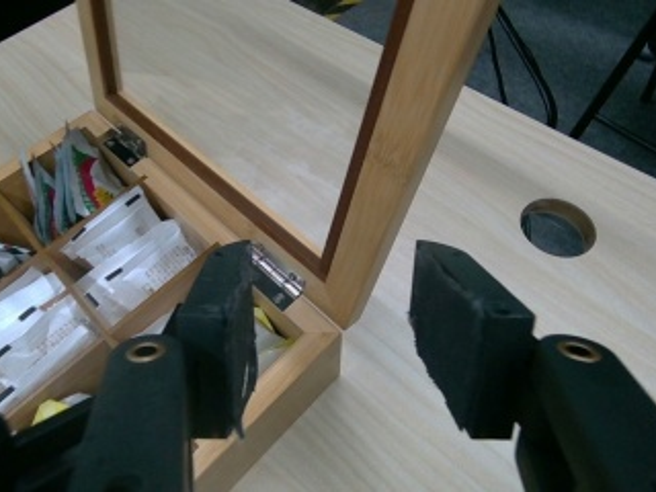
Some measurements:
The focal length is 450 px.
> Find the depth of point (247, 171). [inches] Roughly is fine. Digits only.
9
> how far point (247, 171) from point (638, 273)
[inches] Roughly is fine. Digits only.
10
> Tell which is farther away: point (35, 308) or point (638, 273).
point (638, 273)
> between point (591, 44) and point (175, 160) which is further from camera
point (591, 44)
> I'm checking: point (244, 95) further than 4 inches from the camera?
Yes
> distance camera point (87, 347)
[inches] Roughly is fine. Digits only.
8
